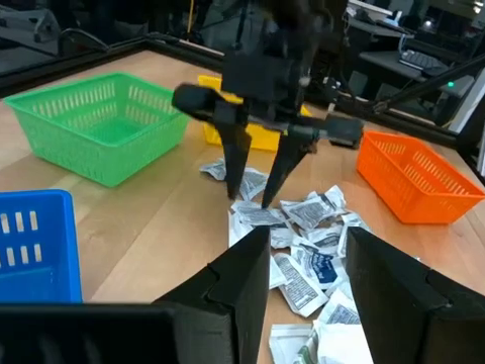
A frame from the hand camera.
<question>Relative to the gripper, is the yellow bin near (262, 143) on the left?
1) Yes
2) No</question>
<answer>1</answer>
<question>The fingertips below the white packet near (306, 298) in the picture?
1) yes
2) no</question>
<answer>2</answer>
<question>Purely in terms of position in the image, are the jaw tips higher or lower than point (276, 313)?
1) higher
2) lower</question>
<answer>1</answer>
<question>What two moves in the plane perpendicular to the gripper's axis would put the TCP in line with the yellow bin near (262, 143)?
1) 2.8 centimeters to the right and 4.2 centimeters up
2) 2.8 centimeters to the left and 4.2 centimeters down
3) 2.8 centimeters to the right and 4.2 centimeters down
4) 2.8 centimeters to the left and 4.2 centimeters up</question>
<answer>2</answer>
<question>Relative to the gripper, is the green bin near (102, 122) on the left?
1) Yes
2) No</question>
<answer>1</answer>
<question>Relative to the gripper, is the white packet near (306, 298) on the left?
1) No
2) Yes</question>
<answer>1</answer>
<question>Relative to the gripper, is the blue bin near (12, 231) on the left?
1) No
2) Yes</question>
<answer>2</answer>
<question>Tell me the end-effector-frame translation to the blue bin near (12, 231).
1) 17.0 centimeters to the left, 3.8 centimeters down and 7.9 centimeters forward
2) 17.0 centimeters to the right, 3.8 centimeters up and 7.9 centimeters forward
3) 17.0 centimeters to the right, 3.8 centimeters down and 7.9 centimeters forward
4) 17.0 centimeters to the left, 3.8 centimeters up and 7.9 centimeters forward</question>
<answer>1</answer>
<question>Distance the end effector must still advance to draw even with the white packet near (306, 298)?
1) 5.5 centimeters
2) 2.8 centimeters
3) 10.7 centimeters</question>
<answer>3</answer>
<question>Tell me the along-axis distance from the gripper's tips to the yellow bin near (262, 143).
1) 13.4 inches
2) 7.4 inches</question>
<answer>1</answer>
